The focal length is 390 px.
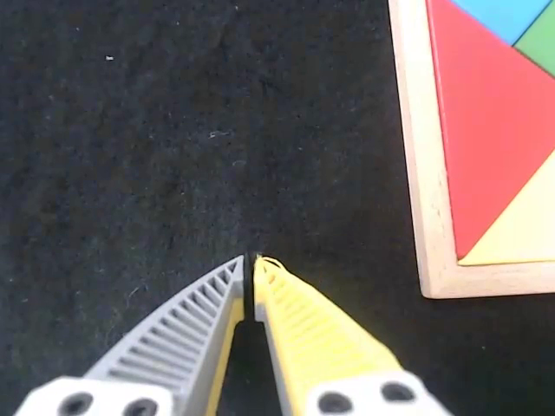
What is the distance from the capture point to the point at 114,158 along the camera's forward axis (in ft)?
0.459

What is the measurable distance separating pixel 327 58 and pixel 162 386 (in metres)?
0.116

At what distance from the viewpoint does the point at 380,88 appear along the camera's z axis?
14.0cm

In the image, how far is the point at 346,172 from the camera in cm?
13.7

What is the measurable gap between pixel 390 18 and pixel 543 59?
5.5cm

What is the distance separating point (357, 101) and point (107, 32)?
9.5 centimetres

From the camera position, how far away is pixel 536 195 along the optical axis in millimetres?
132

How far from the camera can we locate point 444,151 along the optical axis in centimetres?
13.5

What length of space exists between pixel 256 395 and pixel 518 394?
0.086 meters

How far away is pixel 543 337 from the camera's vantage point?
0.131 metres

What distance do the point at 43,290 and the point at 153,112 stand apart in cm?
7.3

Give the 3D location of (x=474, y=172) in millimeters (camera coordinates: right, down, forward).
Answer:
(70, -10, 133)

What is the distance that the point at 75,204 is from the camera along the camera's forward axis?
0.455ft

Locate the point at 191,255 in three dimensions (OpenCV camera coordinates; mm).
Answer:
(-26, 18, 135)

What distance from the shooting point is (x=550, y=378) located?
12.9cm

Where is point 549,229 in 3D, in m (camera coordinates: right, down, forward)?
(0.094, 0.009, 0.132)

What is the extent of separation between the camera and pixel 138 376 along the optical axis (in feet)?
0.269

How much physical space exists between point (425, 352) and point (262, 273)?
2.41 inches
